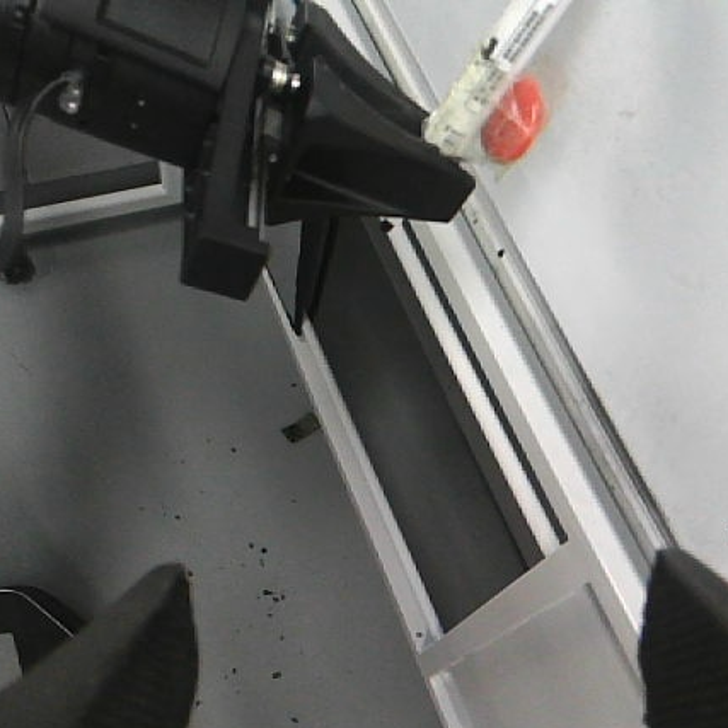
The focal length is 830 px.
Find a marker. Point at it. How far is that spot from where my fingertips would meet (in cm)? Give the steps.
Where the fingertips would meet: pixel (432, 618), depth ≈ 11.7 cm
Marker: pixel (452, 128), depth ≈ 27.5 cm
Ahead = object depth − fingertip depth = 27.5 − 11.7 = 15.8 cm
Right of the fingertips ≈ 0.7 cm
Down from the fingertips ≈ -11.8 cm
Straight-line distance = √(ahead² + right² + down²) = √(15.8² + 0.7² + (-11.8)²) = 19.7 cm
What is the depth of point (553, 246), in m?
0.318
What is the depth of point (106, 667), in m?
0.082
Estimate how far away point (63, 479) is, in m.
1.089
